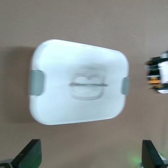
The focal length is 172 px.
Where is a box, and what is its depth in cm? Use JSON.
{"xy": [56, 100], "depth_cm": 48.0}
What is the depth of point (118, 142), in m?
0.85
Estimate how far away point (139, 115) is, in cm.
92.0
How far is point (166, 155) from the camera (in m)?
1.13
